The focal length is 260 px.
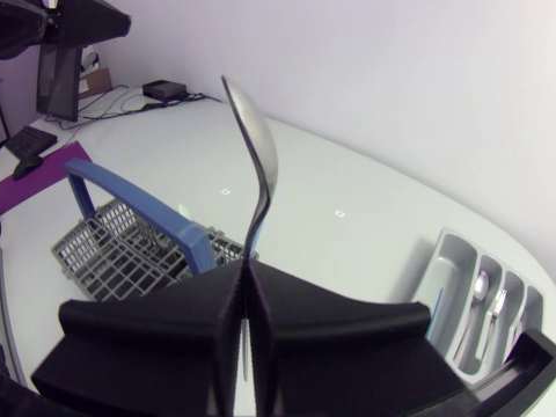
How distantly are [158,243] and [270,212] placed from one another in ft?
0.858

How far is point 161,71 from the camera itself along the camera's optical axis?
1173 mm

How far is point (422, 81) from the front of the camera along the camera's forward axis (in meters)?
0.505

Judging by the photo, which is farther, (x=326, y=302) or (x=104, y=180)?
(x=104, y=180)

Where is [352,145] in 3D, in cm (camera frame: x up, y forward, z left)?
(17.9, 72.5, -21.8)

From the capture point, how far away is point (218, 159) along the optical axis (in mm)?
635

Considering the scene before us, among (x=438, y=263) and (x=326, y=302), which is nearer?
(x=326, y=302)

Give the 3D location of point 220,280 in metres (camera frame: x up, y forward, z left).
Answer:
(-0.021, 0.071, 0.016)

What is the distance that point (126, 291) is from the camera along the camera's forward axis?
0.219 metres

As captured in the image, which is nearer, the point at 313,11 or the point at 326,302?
the point at 326,302

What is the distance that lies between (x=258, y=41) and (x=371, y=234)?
683 mm

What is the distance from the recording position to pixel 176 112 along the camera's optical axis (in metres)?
0.888

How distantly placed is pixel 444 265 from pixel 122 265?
19.76 inches

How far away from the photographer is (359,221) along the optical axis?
491mm

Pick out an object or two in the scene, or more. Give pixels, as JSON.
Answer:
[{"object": "spoon", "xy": [250, 138]}]

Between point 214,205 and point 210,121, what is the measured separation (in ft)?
1.455

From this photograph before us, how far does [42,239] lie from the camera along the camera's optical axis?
376 millimetres

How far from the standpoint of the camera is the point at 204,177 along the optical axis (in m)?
0.570
